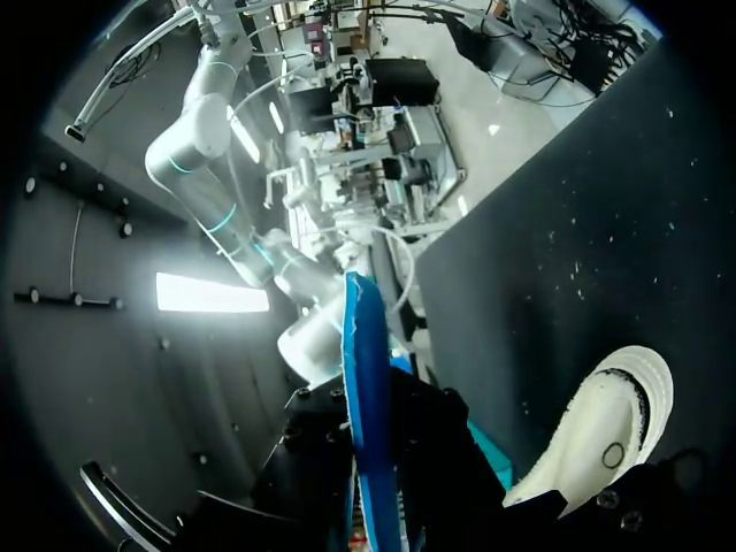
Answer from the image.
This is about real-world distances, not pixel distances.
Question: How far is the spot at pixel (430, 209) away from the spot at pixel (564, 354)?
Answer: They're about 2.31 m apart.

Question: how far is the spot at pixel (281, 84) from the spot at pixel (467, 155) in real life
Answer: I'd say 4.72 m.

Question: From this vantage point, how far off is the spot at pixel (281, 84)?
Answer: Approximately 3.57 m.

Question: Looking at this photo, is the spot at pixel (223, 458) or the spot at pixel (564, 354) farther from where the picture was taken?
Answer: The spot at pixel (223, 458).

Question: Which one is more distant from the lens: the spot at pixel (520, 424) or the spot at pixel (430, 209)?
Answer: Farther: the spot at pixel (430, 209)

